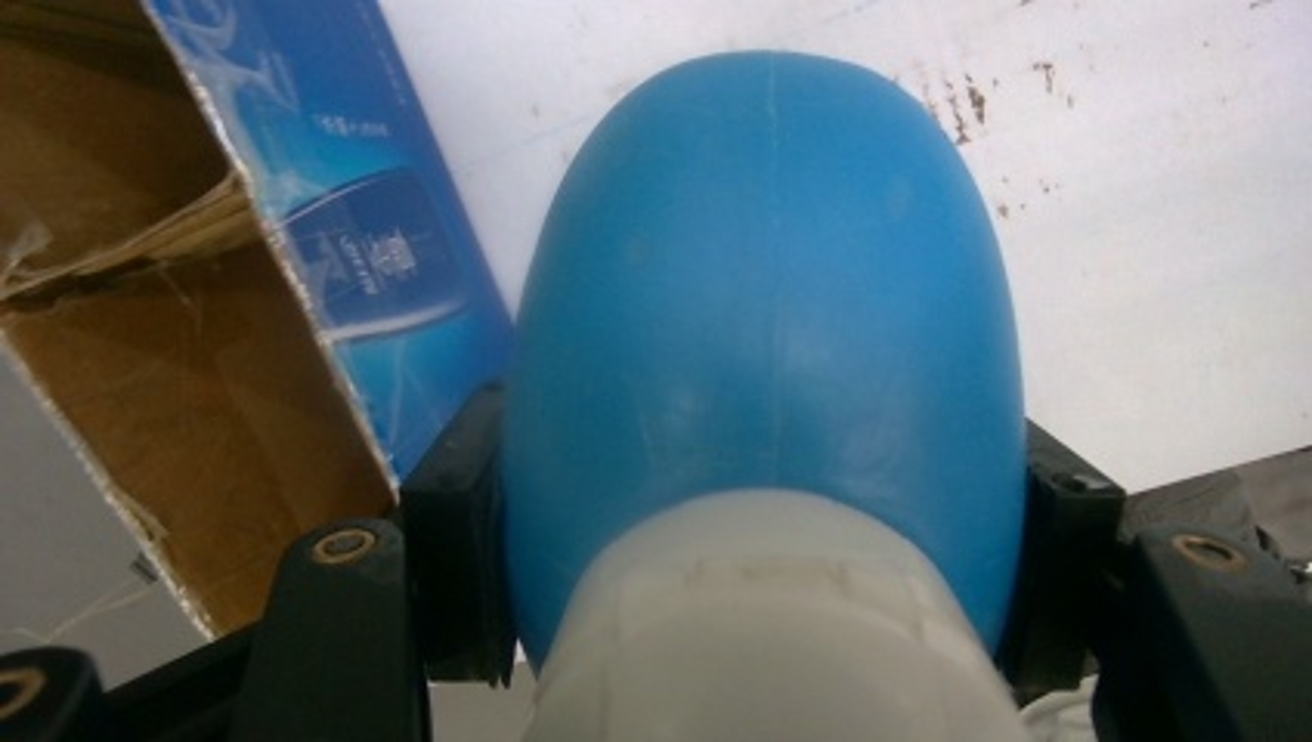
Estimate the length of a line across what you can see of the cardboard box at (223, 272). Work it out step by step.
Actual size ≈ 17.3 cm
Endpoints: (18, 359), (443, 181)
Apparent size = √((443 - 18)² + (359 - 181)²) = 461 px
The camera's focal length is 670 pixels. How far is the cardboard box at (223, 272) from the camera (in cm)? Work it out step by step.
Distance from the camera = focal length · actual size / apparent size = 670 · 17.3 / 461 = 25.1 cm
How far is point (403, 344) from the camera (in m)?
0.245
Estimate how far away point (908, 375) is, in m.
0.070
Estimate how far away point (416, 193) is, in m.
0.296
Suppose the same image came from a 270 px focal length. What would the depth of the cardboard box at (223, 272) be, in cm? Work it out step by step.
Distance from the camera = focal length · actual size / apparent size = 270 · 17.3 / 461 = 10.1 cm
